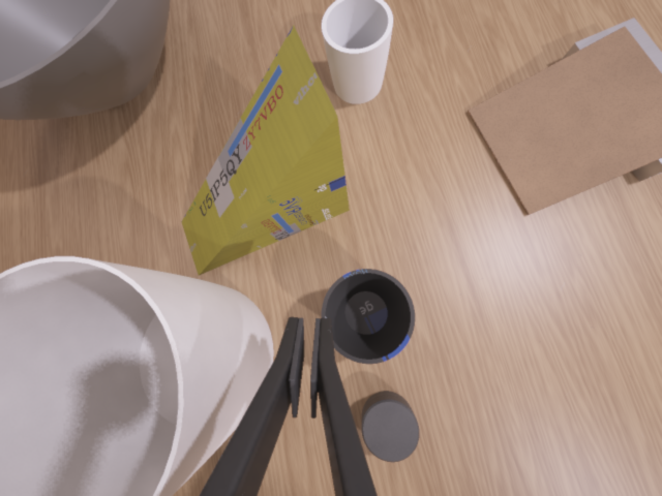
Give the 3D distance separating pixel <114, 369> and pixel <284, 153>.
8 inches.

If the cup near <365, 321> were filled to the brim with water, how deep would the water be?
2 inches.

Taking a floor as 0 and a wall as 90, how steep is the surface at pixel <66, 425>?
89°.

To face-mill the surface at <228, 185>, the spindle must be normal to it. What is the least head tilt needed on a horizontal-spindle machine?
47°.

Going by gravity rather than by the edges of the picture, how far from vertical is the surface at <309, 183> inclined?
0°.

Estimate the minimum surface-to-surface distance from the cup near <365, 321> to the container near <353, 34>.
6 inches.

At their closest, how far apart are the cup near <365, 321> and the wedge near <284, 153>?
2 inches.

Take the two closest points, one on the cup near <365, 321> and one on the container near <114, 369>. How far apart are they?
2 inches.

